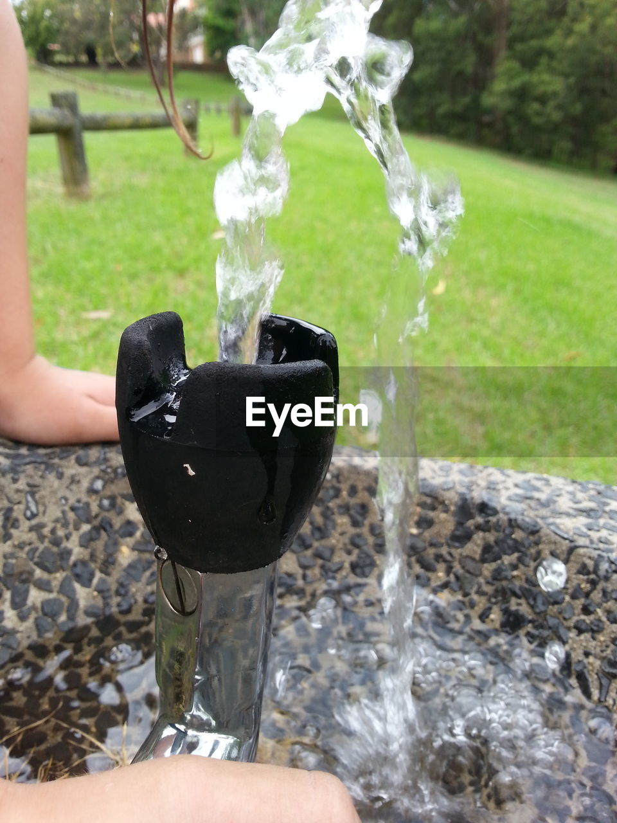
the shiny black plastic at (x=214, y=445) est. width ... 2.4 inches
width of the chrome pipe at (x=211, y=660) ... 1.1 inches
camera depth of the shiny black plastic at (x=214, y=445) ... 9.4 inches
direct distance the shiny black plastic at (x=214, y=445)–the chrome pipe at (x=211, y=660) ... 2.6 inches
